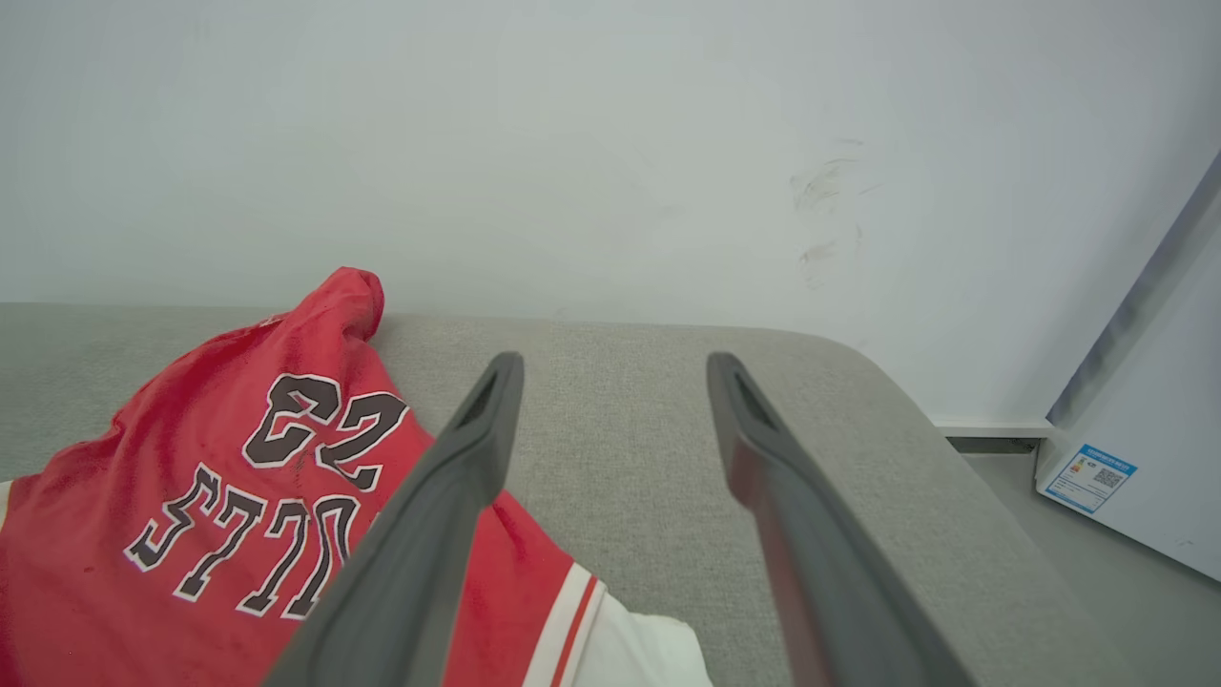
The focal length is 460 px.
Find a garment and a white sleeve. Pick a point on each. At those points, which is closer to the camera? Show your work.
Garment: at (184, 528), depth ≈ 22.9 cm
White sleeve: at (642, 647), depth ≈ 20.6 cm
Comparison: 20.6 < 22.9
Closer: white sleeve
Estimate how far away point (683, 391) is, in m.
0.374
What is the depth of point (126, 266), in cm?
61.8
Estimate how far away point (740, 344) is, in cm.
45.2
